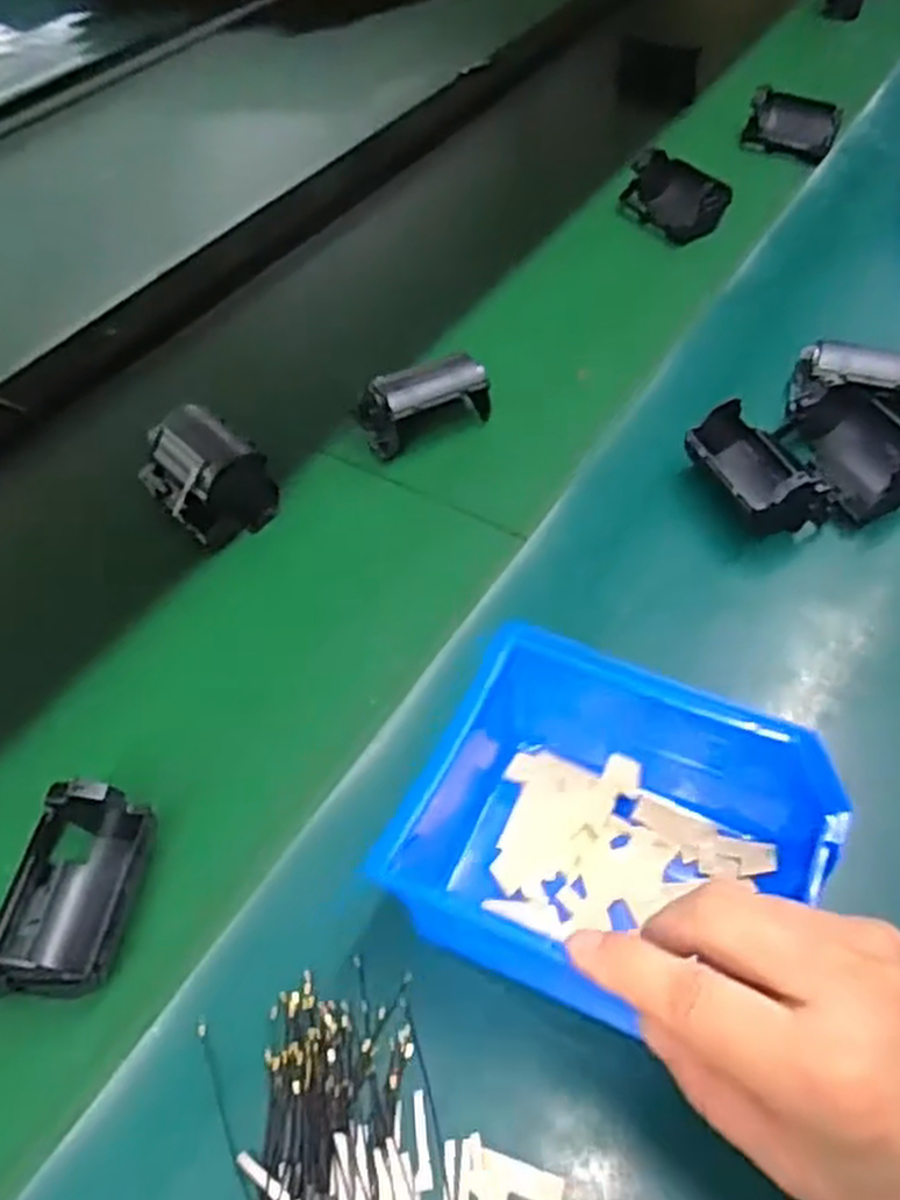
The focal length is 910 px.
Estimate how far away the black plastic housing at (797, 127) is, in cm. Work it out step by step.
Opposite edges: (749, 113), (835, 139)
Physical span ≈ 7.5 cm
Span in the image = √((835 - 749)² + (139 - 113)²) = 90 px
Depth = focal length × physical span / span in the image = 910 × 7.5 / 90 = 75.8 cm
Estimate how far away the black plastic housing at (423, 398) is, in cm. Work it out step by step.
Opposite edges: (361, 426), (488, 375)
Physical span ≈ 7.8 cm
Span in the image = √((488 - 361)² + (426 - 375)²) = 137 px
Depth = focal length × physical span / span in the image = 910 × 7.8 / 137 = 51.8 cm
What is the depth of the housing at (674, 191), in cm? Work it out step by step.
Opposite edges: (631, 166), (723, 216)
Physical span ≈ 7.8 cm
Span in the image = √((723 - 631)² + (216 - 166)²) = 105 px
Depth = focal length × physical span / span in the image = 910 × 7.8 / 105 = 67.6 cm
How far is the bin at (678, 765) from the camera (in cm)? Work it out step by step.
Opposite edges: (446, 728), (815, 902)
Physical span ≈ 14.6 cm
Span in the image = √((815 - 446)² + (902 - 728)²) = 408 px
Depth = focal length × physical span / span in the image = 910 × 14.6 / 408 = 32.6 cm
